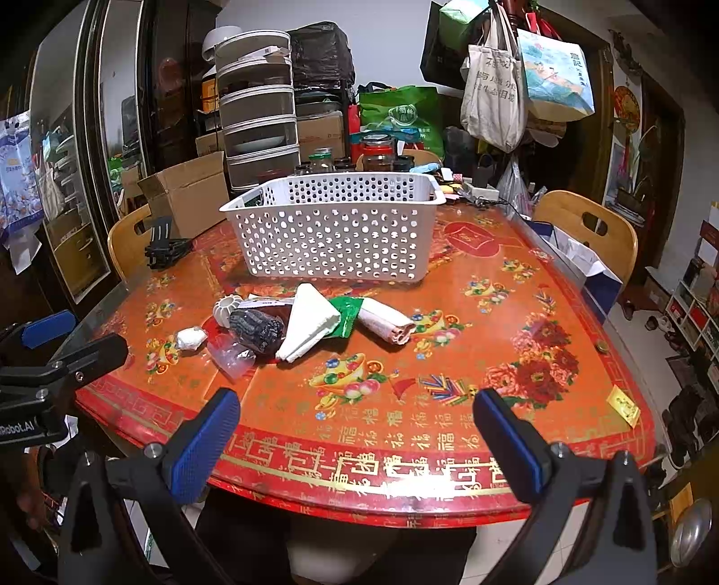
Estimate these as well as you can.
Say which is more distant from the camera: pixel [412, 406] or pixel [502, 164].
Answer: Pixel [502, 164], by depth.
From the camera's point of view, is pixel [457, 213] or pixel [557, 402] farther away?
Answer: Pixel [457, 213] is the more distant one.
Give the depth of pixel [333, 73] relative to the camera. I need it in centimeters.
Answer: It's roughly 87.6 cm from the lens.
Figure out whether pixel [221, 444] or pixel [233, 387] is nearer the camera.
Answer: Pixel [221, 444] is closest.
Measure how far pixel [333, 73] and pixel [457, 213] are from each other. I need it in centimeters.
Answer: I get 89.6 cm.
